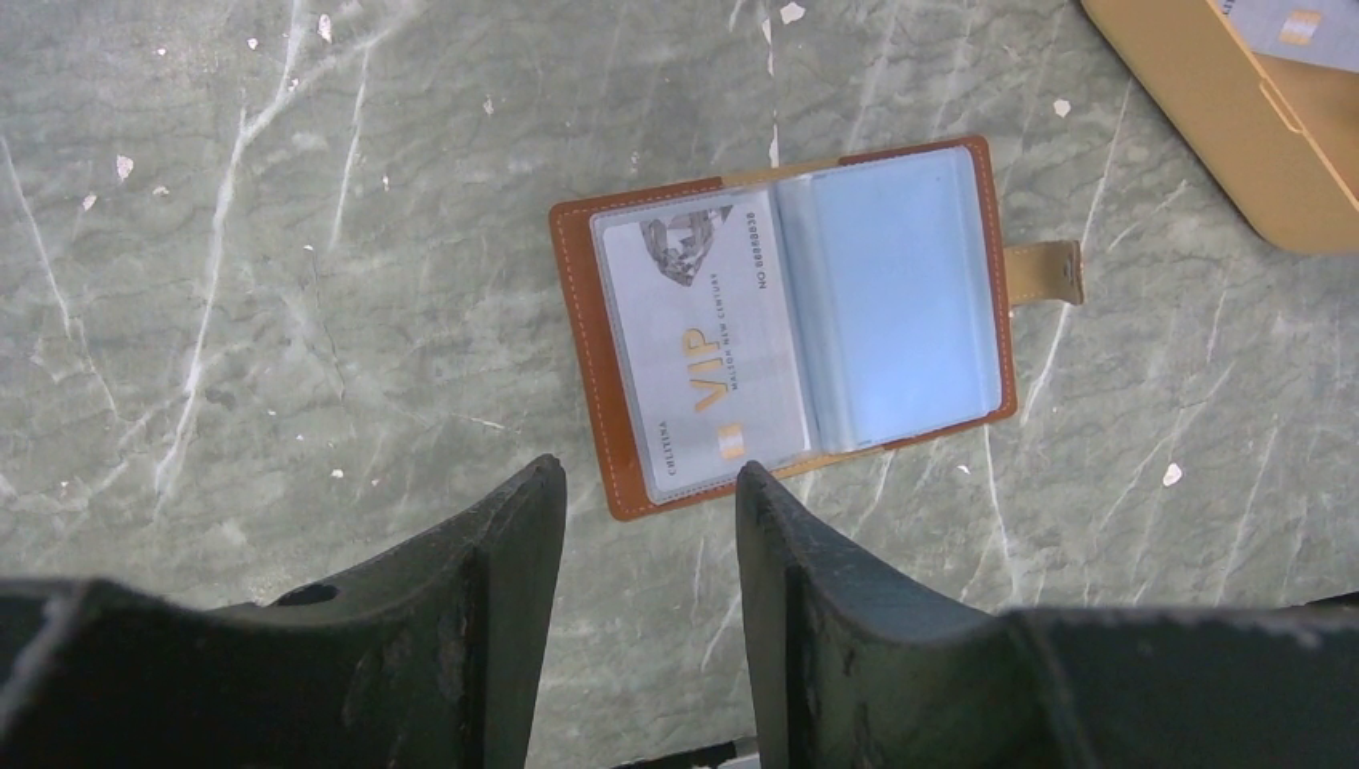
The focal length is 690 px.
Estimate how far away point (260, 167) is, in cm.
19.8
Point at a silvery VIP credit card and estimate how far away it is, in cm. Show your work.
Position in the image: (691, 268)
Opposite edges: (679, 202), (730, 476)
Size in the image = sqrt((730 - 679)**2 + (476 - 202)**2) = 279 px
Actual size ~ 9.1 cm
Distance = focal length * actual size / size in the image = 690 * 9.1 / 279 = 22.5 cm
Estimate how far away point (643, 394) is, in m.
0.220
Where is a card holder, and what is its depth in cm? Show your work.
Position in the image: (786, 295)
Opposite edges: (580, 364), (1079, 260)
Size in the image = sqrt((1079 - 580)**2 + (364 - 260)**2) = 510 px
Actual size ~ 17.2 cm
Distance = focal length * actual size / size in the image = 690 * 17.2 / 510 = 23.3 cm
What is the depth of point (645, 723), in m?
0.245
